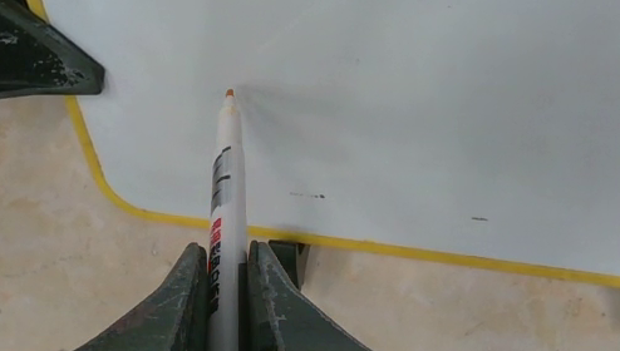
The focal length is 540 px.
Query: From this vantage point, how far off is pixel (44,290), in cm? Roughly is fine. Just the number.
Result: 28
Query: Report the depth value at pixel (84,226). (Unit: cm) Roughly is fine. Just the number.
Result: 29
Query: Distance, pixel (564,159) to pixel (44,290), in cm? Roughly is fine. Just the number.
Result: 26
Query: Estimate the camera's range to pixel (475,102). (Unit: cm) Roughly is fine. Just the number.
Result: 19
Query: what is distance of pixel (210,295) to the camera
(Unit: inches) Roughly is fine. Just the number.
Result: 5
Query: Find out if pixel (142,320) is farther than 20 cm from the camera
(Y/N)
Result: N
